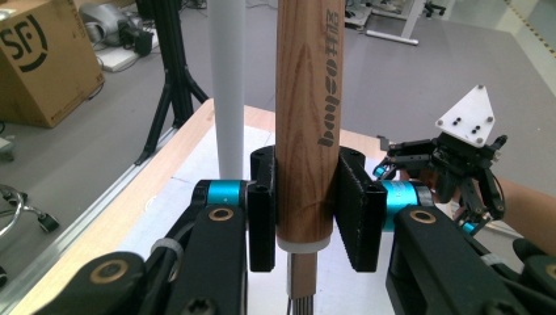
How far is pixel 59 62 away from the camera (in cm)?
143.3

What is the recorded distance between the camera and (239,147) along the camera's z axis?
196 mm

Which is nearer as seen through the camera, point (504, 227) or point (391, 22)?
point (504, 227)

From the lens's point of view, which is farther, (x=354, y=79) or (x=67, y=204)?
(x=354, y=79)

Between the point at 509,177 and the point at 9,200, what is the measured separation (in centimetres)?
228.0

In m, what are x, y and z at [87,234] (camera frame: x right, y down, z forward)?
(-0.303, 0.121, 0.448)

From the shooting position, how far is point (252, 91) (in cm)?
184.7

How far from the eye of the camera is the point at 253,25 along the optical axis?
2.63 metres

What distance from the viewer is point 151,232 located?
0.44 metres

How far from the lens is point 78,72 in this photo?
1557 mm

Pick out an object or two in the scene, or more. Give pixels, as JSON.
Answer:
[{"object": "handle", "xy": [302, 125]}]

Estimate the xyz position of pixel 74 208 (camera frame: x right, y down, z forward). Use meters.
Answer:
(-0.827, 0.204, 1.144)

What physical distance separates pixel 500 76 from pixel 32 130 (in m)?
3.25

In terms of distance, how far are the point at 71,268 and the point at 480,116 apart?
0.58m

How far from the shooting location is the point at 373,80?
2.10 metres

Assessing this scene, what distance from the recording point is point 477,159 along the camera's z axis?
0.33 metres

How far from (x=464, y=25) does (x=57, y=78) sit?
3.84 metres

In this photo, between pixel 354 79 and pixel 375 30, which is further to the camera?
pixel 375 30
